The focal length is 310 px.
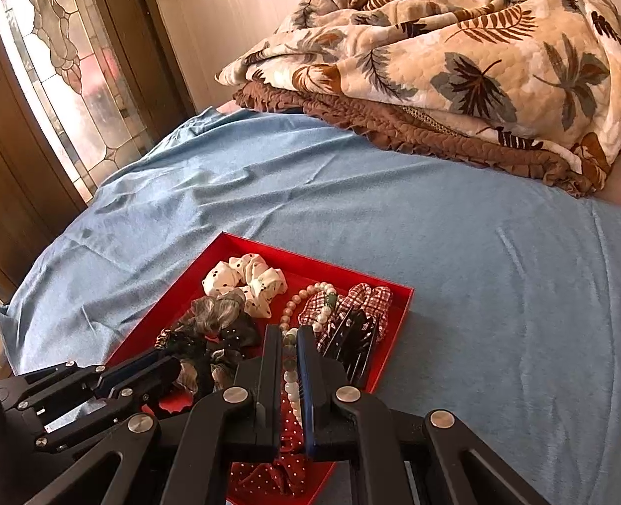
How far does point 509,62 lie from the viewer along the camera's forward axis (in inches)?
12.70

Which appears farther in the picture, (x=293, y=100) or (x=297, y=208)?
(x=293, y=100)

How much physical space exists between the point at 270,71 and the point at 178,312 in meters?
0.56

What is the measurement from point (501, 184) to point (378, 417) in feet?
1.59

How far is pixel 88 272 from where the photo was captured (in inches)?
15.86

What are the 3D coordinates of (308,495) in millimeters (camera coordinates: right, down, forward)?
(3, 177, 171)

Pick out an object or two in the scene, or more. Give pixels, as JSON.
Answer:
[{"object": "stained-glass window", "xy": [54, 44]}, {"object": "white pearl bracelet", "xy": [291, 388]}, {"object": "red tray", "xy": [394, 329]}]

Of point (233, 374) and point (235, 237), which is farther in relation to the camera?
point (235, 237)

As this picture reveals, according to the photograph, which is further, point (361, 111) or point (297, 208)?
point (361, 111)

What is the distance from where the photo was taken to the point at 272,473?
0.18 metres

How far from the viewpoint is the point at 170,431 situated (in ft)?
0.20

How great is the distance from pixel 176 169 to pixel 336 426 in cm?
63.4

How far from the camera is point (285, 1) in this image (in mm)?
700

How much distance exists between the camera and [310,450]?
0.07m

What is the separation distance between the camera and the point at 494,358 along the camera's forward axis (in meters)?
0.24

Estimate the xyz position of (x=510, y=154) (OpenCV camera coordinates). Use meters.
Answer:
(0.344, -0.164, 0.418)

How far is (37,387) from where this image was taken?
4.65 inches

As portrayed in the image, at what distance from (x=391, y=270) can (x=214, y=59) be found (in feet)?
3.61
